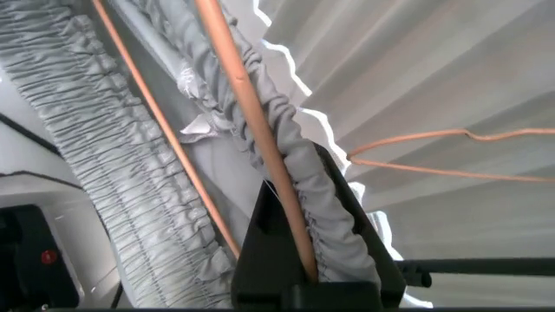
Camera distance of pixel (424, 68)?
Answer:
94 cm
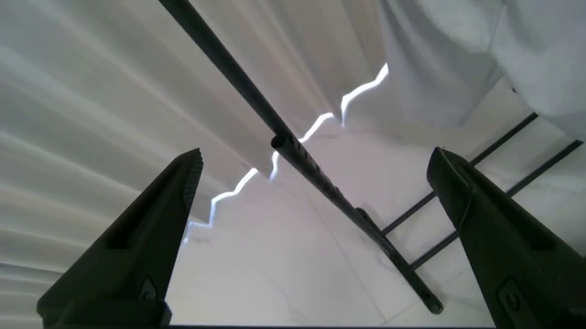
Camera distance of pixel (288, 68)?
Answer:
113 cm
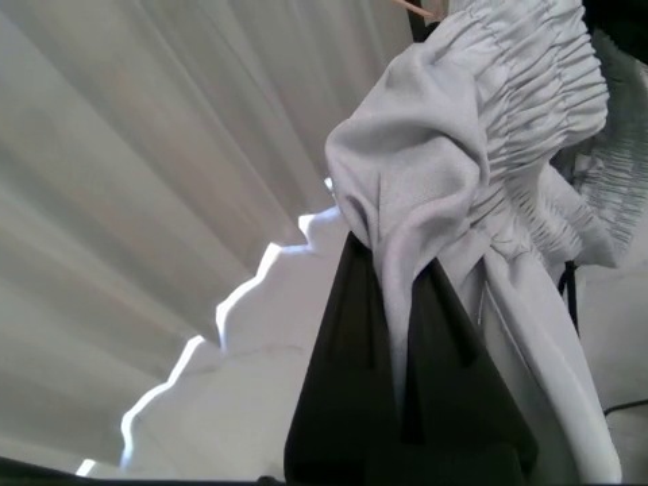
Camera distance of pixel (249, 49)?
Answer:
112 cm
